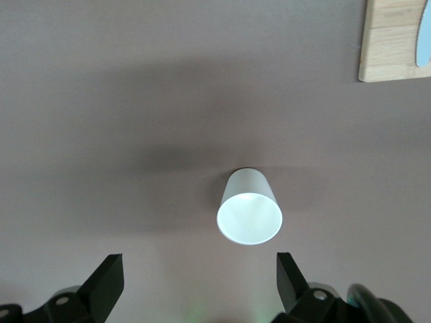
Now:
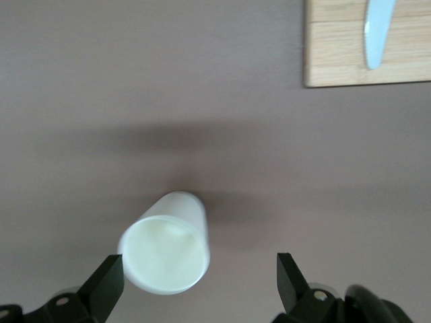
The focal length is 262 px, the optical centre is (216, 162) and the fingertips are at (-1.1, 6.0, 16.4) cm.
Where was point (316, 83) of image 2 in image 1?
[370, 79]
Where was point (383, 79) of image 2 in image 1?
[428, 74]
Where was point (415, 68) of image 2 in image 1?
out of view
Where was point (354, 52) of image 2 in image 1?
[406, 52]
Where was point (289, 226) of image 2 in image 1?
[341, 189]
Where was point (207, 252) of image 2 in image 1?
[280, 215]
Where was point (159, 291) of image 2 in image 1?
[245, 244]
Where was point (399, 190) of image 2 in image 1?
out of view
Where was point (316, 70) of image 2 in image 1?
[371, 69]
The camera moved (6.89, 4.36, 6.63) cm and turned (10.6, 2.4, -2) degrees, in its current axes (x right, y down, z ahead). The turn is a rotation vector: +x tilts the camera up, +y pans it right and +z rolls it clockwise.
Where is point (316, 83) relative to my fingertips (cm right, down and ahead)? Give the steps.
Same point in image 1: (370, 79)
Lens distortion: small
Without the rotation = (370, 79) rotated by (-10.6, -2.4, 2) degrees = (352, 136)
Shift in y = 136 - 83 = 53 px
Pixels from centre = 136 - 162 = -26 px
Depth = (focal length * move down - pixels from centre * move ahead) / shift = (262 * 4.36 - (-26) * 6.63) / 53 = (1142.32 - (-172.38)) / 53 = 1314.7 / 53 = 24.8 cm
Right of the camera ~ 9.5 cm
Down from the camera ~ -7.6 cm
From the fingertips = (right, down, depth) - fingertips = (9.5, -7.6, 24.8) - (-1.1, 6.0, 16.4) = (10.6, -13.6, 8.4) cm
Would the fingertips close on that exact spot? no
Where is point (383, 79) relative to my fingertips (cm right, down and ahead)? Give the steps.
Same point in image 1: (428, 74)
Lens distortion: small
Without the rotation = (428, 74) rotated by (-10.6, -2.4, 2) degrees = (404, 134)
Shift in y = 134 - 79 = 55 px
Pixels from centre = 134 - 162 = -28 px
Depth = (focal length * move down - pixels from centre * move ahead) / shift = (262 * 4.36 - (-28) * 6.63) / 55 = (1142.32 - (-185.64)) / 55 = 1327.96 / 55 = 24.1 cm
Right of the camera ~ 15.5 cm
Down from the camera ~ -7.8 cm
From the fingertips = (right, down, depth) - fingertips = (15.5, -7.8, 24.1) - (-1.1, 6.0, 16.4) = (16.6, -13.8, 7.7) cm
Would the fingertips close on that exact spot? no
